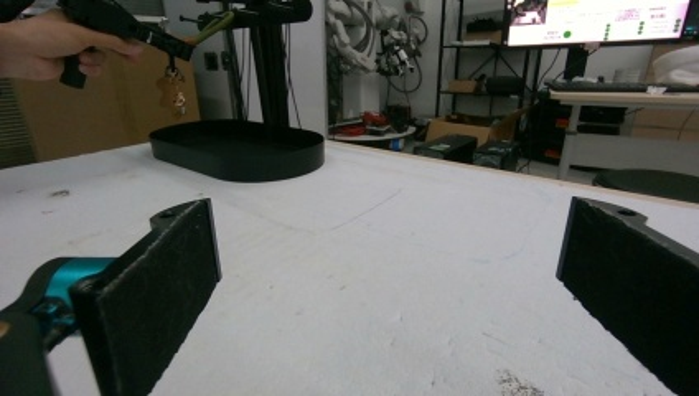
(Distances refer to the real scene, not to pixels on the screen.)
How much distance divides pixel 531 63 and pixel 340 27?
1.498 m

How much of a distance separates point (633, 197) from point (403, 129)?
2919mm

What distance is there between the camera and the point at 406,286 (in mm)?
220

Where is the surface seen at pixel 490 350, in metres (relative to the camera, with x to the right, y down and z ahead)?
(0.068, 0.072, 0.170)

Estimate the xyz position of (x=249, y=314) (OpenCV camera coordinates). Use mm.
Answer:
(-55, 65, 200)

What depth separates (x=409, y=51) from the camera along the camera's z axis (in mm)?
2995

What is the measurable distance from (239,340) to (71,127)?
2.052 metres

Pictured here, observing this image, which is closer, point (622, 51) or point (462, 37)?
point (622, 51)

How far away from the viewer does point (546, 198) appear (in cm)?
34.0

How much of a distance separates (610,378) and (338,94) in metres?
3.169

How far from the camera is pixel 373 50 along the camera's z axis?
285.1 cm

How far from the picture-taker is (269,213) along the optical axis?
327mm

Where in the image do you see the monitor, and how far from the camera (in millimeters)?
[595,22], 1358 millimeters

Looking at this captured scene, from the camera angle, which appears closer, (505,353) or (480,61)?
(505,353)

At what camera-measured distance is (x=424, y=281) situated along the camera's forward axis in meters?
0.224

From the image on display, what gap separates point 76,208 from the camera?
0.349 m

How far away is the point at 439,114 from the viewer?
335.9 centimetres

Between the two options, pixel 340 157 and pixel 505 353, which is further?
pixel 340 157
